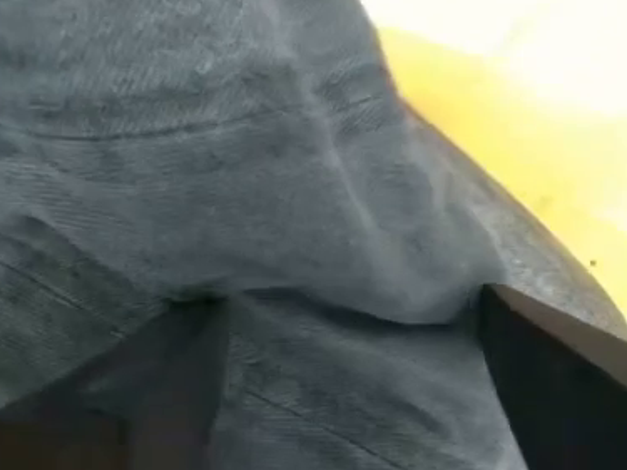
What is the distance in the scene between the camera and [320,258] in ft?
0.314

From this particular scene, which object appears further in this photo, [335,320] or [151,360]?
[335,320]

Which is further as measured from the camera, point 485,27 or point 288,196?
point 485,27

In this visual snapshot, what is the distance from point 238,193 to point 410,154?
0.033m

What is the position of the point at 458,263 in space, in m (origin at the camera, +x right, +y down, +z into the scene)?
(0.028, 0.005, 0.104)

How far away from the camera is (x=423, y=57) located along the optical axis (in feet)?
0.637

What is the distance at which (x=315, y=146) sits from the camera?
9.5 centimetres

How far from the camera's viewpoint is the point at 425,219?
10.2cm

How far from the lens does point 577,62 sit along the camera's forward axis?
0.640 ft

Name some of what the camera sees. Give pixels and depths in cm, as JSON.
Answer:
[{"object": "hat", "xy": [96, 127], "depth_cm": 9.6}]

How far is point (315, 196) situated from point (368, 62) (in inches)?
1.09

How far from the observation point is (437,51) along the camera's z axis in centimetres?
19.4

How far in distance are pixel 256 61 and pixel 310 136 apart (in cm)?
1.6

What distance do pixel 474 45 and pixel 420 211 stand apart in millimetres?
120

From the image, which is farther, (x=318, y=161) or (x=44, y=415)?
(x=318, y=161)

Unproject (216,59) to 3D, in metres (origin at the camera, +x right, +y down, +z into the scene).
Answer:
(-0.017, -0.031, 0.092)

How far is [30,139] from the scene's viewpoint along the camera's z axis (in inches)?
3.96

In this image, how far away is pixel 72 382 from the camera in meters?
0.065
